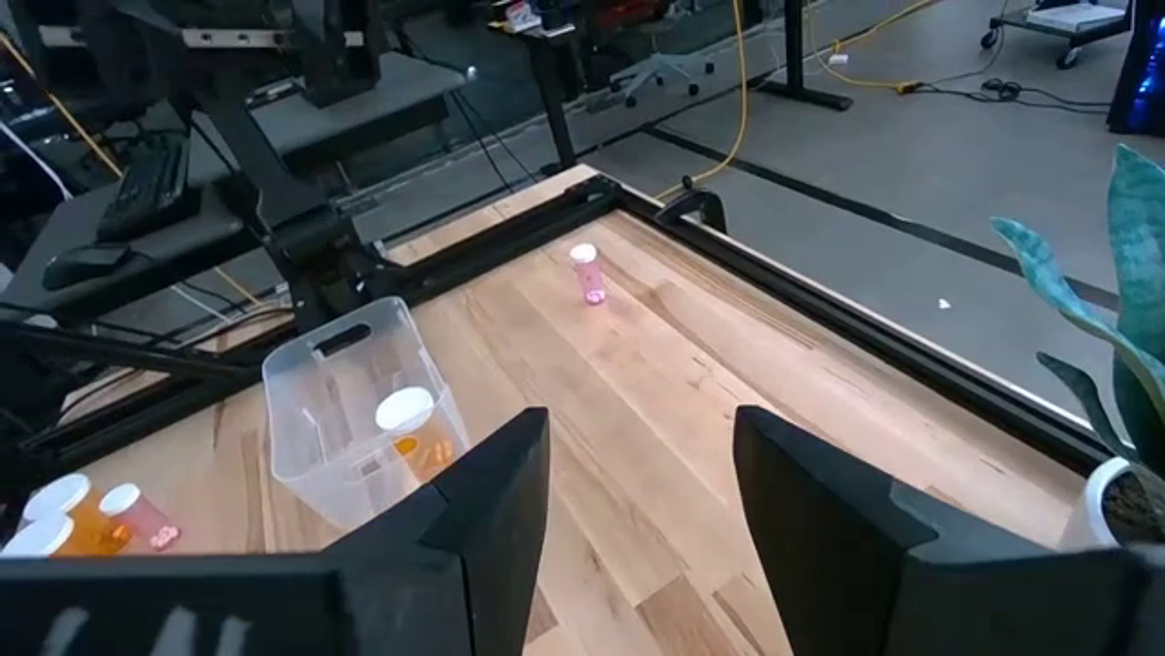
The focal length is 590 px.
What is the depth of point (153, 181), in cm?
109.4
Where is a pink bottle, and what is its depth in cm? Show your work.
Location: (585, 254)
Endpoints: (580, 244), (599, 303)
Apparent span = sqrt((599 - 580)^2 + (303 - 244)^2) = 62 px
True span ≈ 6.7 cm
Depth = focal length * true span / apparent span = 590 * 6.7 / 62 = 63.8 cm
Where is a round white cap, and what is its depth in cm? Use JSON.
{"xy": [406, 409], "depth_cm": 45.8}
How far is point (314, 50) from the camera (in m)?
0.403
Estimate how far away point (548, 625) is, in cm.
37.1
